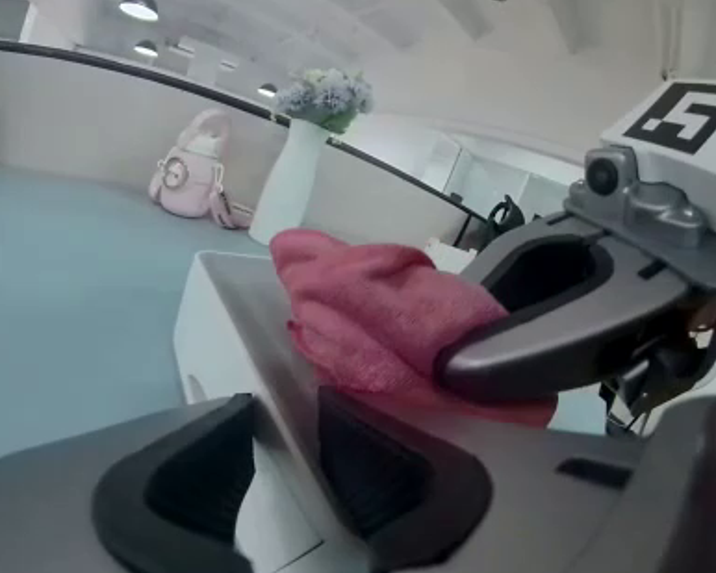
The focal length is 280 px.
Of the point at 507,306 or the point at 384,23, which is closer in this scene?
the point at 507,306

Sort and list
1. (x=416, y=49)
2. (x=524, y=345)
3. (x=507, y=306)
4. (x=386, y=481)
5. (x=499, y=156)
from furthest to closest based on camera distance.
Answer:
(x=499, y=156), (x=416, y=49), (x=507, y=306), (x=524, y=345), (x=386, y=481)

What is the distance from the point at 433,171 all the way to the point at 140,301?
5.056 meters

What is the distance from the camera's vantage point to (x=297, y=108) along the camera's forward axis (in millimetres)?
397

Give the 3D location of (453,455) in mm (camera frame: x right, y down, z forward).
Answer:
(27, 44, 71)

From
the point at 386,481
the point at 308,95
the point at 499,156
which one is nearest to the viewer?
the point at 386,481

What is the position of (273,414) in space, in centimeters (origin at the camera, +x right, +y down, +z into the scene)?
(-3.0, 5.0, 10.1)

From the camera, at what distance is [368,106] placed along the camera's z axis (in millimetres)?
438

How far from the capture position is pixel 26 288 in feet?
0.444

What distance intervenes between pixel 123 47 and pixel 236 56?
2198mm

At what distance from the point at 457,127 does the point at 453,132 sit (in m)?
0.162

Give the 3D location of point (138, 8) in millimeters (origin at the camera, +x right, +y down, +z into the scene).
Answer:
(-2343, -3271, 1606)

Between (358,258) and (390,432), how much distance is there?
0.067m

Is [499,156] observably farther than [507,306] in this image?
Yes

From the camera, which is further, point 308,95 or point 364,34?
point 364,34

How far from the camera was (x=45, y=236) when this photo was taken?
192 millimetres

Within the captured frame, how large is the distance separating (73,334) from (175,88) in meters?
0.529

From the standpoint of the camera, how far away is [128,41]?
2.649 meters

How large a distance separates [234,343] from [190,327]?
0.072 meters

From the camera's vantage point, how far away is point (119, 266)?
0.765 feet

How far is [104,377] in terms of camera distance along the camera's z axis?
13.7 centimetres

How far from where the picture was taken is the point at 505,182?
14.570 ft

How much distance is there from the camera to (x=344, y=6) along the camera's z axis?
294.2 cm
